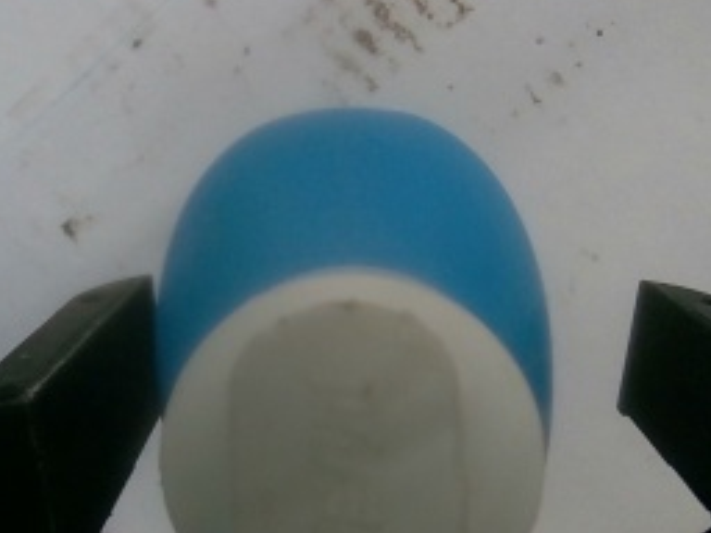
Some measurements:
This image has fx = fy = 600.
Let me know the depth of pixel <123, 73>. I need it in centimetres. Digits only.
22.7
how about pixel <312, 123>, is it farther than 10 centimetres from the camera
Yes
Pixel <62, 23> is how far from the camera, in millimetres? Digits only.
225
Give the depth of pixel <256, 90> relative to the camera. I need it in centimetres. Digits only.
22.8
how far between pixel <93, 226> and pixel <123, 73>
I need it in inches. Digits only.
2.3
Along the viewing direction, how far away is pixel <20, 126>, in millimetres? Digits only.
228
